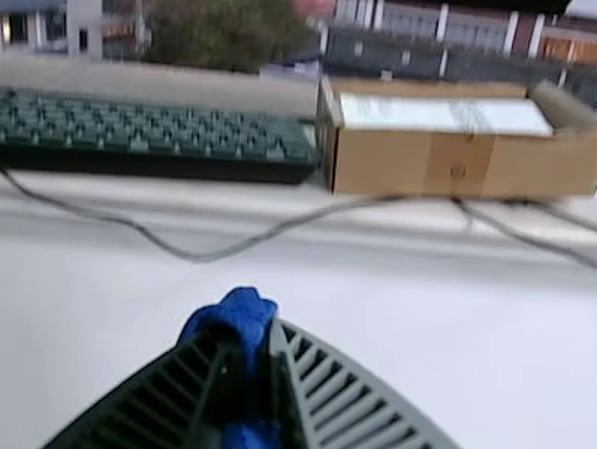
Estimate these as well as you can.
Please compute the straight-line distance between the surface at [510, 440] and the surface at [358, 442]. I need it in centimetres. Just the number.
52
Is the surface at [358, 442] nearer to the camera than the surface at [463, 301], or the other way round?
surface at [358, 442]
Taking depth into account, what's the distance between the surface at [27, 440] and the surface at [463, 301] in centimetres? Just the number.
36
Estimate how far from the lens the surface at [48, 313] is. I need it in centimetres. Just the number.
50
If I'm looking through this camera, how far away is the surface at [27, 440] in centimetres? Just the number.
55
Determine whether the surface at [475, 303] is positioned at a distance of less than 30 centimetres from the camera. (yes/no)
No
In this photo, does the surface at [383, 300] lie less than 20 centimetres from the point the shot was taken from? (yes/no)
No
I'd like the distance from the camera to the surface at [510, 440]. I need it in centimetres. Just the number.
57
